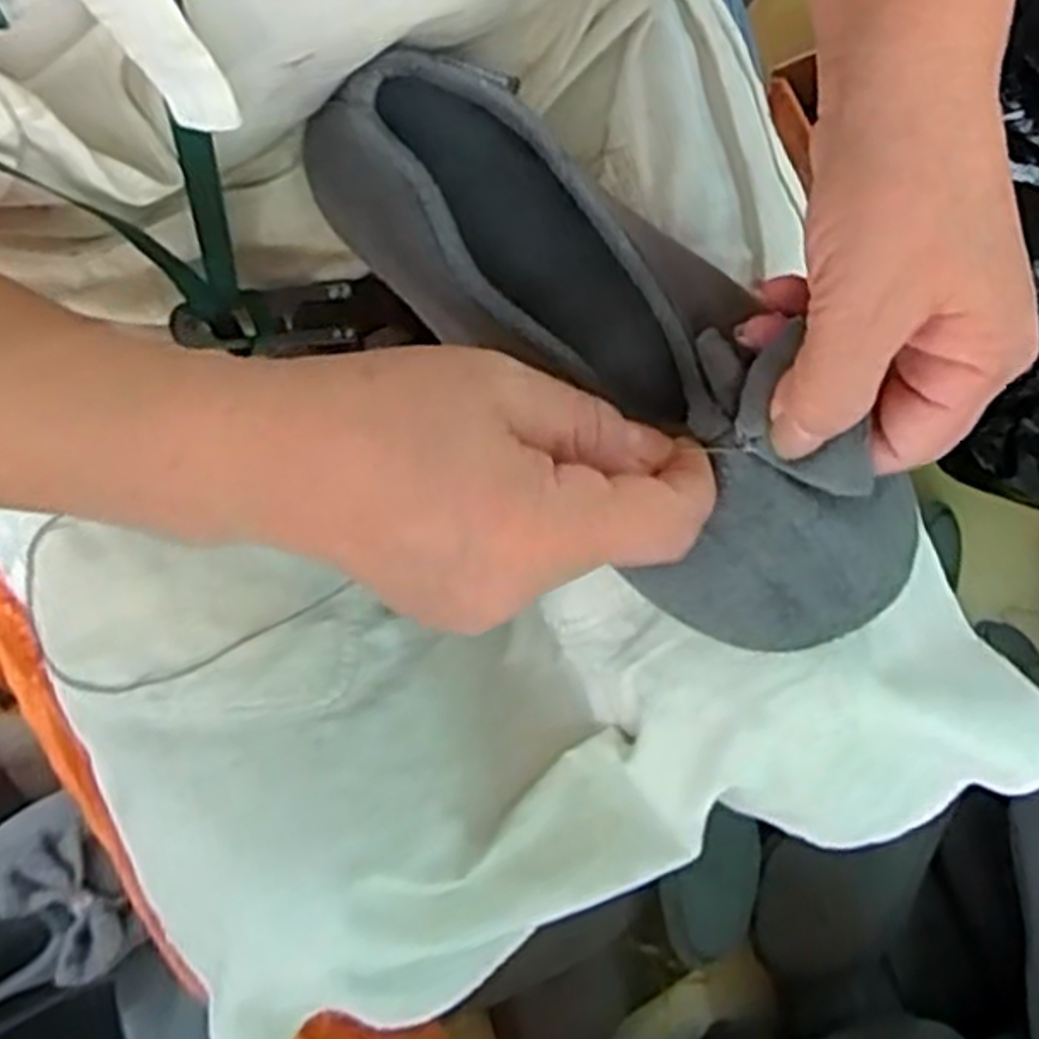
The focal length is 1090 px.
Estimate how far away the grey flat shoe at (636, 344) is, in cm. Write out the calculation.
Opposite edges: (378, 56), (863, 625)
True size across the view ≈ 22.9 cm
Size in the image = √((863 − 378)² + (625 − 56)²) = 748 px
Depth = focal length × true size / size in the image = 1090 × 22.9 / 748 = 33.4 cm
